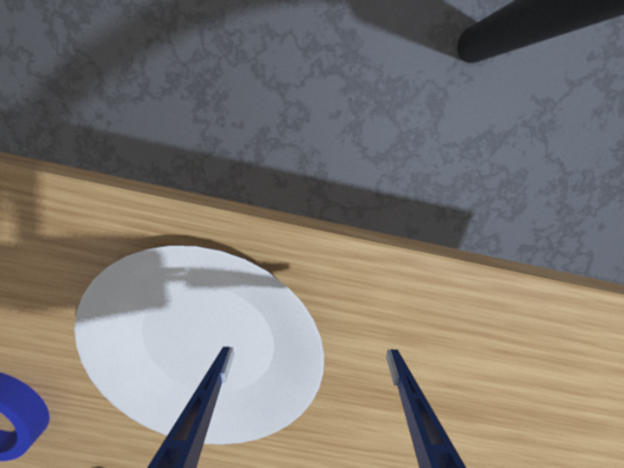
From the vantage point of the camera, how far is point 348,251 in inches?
9.84

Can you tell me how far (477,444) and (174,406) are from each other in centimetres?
31.1

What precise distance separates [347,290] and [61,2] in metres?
1.11

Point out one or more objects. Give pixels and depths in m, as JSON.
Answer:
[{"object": "plate", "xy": [181, 330], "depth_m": 0.279}]

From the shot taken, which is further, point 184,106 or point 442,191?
point 442,191

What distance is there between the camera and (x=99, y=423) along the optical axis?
33.3cm

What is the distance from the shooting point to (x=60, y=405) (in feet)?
1.06

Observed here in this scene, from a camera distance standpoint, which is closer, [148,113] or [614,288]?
[614,288]

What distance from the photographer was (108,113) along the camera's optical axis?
92.1 centimetres

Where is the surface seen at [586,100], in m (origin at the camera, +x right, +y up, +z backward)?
(0.763, 0.370, -0.867)

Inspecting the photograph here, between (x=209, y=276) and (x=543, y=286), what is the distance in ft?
0.90

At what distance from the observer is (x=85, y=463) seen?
358 millimetres

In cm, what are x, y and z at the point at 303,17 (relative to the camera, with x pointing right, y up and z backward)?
(-2.2, 56.8, -81.7)

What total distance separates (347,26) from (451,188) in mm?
548

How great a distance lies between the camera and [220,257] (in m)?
0.23

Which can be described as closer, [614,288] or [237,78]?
[614,288]

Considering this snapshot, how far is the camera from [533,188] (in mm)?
959

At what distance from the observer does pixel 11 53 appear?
87.1 centimetres
